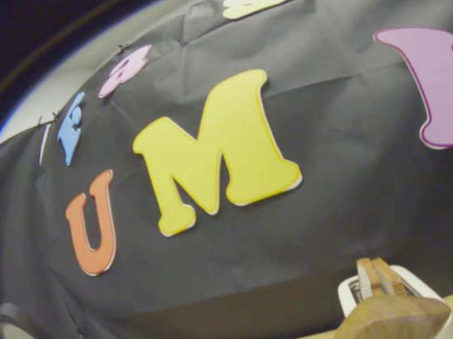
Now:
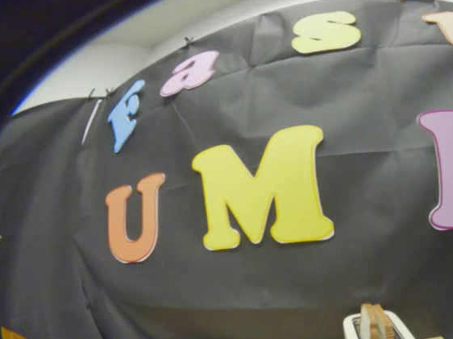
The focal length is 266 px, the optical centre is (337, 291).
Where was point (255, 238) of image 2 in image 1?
[212, 208]
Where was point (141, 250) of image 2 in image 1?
[105, 257]
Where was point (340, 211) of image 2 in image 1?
[304, 150]
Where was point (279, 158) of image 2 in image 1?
[220, 111]
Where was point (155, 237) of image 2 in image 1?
[114, 239]
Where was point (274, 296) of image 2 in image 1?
[250, 274]
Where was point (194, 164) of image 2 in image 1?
[135, 147]
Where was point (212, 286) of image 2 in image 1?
[180, 277]
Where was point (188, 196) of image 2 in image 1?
[136, 183]
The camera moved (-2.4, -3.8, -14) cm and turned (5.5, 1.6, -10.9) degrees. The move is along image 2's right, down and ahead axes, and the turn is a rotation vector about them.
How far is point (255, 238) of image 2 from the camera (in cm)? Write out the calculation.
Same point in image 1: (212, 208)
Lens distortion: too large to triangulate
Depth by eye ≈ 59.9 cm
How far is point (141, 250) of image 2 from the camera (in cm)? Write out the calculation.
Same point in image 1: (105, 257)
Lens distortion: too large to triangulate
Depth by eye ≈ 66.5 cm
